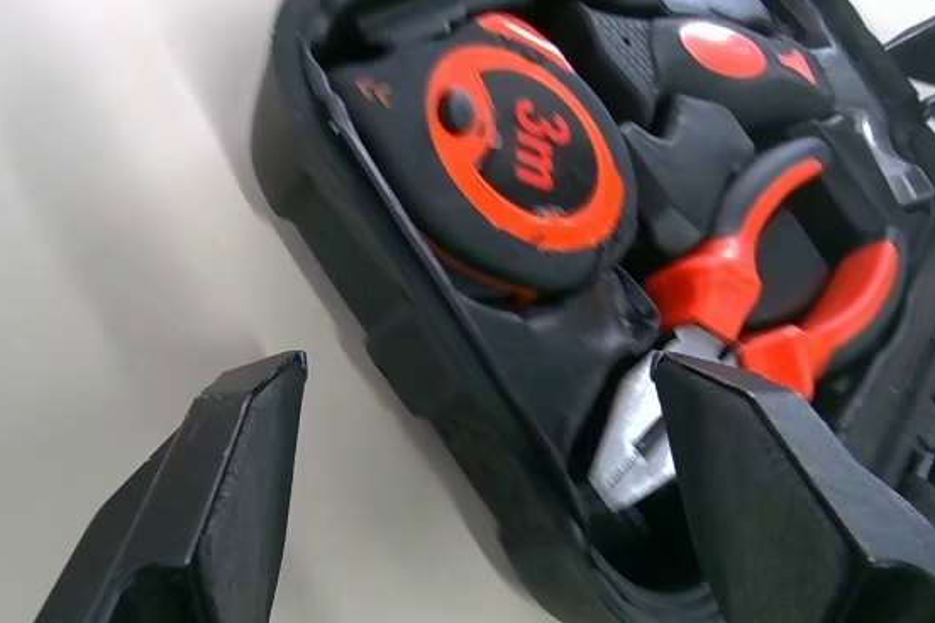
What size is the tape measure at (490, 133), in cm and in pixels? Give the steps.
Physical span ≈ 5.3 cm
Endpoints: (434, 43), (582, 283)
Span in pixels = √((582 − 434)² + (283 − 43)²) = 282 px
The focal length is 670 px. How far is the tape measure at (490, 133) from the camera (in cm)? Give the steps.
Depth = focal length × physical span / span in pixels = 670 × 5.3 / 282 = 12.6 cm
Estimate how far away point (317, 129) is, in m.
0.106
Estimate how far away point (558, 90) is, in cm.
13.7
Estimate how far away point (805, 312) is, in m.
0.172
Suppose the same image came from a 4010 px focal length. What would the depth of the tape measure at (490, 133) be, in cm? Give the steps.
Depth = focal length × physical span / span in pixels = 4010 × 5.3 / 282 = 75.4 cm
